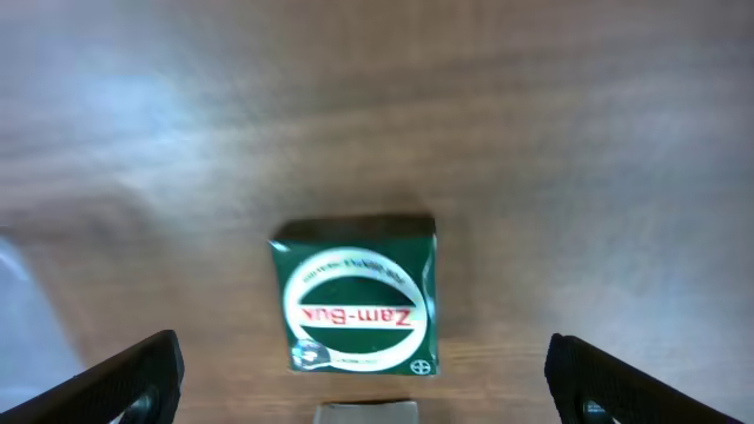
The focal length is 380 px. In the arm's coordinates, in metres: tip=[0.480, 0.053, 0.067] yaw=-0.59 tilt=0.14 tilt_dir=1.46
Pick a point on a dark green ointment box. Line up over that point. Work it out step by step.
Dark green ointment box: at (355, 263)
Going straight down, the gripper lands at: (383, 262)
Gap right in the image ≈ -0.010 m
Gap up in the image ≈ -0.001 m
Image right, in the arm's axes = (cos(yaw), sin(yaw)) = (cos(-0.59), sin(-0.59)) = (0.831, -0.556)
Image up, in the arm's axes = (-sin(yaw), cos(yaw)) = (0.556, 0.831)
Move = gap right * image right + gap up * image up = -0.010 * (0.831, -0.556) + (-0.001) * (0.556, 0.831) = (-0.009, 0.005) m
Target = tip + move = (0.480, 0.053) + (-0.009, 0.005) = (0.471, 0.058) m
Distance to move = sqrt((-0.009)^2 + 0.005^2) = 0.010 m
Lined up before the move (within 0.02 m)? 0.010 < 0.02, so yes
